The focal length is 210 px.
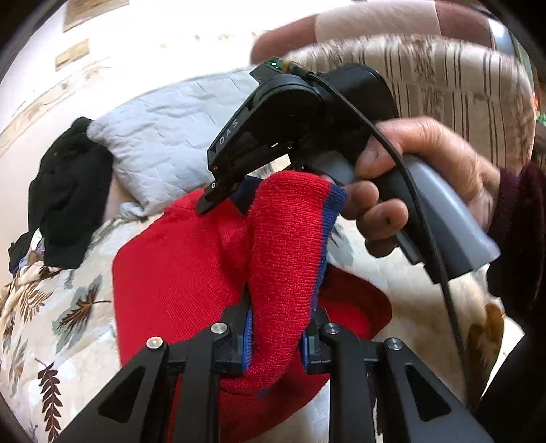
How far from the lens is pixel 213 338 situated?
70 mm

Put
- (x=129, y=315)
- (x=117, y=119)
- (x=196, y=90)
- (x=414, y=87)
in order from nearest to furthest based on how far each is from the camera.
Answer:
(x=129, y=315), (x=414, y=87), (x=117, y=119), (x=196, y=90)

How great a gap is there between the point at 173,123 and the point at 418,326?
0.57 meters

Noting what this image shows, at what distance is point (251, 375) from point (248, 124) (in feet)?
0.41

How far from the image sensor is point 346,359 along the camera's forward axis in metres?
0.06

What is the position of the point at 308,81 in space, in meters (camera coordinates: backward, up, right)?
(-0.096, 0.089, 0.021)

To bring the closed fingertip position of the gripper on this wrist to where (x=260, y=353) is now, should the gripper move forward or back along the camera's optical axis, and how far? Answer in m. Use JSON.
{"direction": "back", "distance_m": 0.053}

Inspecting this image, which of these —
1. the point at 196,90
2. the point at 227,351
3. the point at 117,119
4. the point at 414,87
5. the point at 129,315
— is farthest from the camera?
the point at 196,90

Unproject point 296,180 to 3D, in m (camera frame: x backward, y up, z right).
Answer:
(-0.078, 0.021, 0.009)

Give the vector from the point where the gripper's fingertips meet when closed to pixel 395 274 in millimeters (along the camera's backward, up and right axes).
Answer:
(-60, -7, 130)

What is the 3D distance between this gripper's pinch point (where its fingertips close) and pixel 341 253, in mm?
132

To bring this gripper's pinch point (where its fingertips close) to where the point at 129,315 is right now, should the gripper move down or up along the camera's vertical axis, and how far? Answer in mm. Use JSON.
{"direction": "down", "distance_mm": 33}

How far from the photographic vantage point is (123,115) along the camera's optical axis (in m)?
0.35

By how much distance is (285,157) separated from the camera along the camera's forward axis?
467 millimetres

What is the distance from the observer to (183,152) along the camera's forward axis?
0.39 metres

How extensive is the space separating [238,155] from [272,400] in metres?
0.16

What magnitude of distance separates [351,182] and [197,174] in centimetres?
37.3

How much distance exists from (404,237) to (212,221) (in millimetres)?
154

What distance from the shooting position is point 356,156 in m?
0.10

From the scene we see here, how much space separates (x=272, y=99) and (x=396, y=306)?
191 mm

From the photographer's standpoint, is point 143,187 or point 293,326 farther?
point 143,187

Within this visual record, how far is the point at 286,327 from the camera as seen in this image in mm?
77

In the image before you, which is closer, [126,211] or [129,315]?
[129,315]

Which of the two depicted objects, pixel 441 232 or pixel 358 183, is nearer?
pixel 441 232

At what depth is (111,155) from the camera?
0.41m

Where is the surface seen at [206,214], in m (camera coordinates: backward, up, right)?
(-0.196, 0.020, -0.064)

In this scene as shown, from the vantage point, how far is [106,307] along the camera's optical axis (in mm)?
212
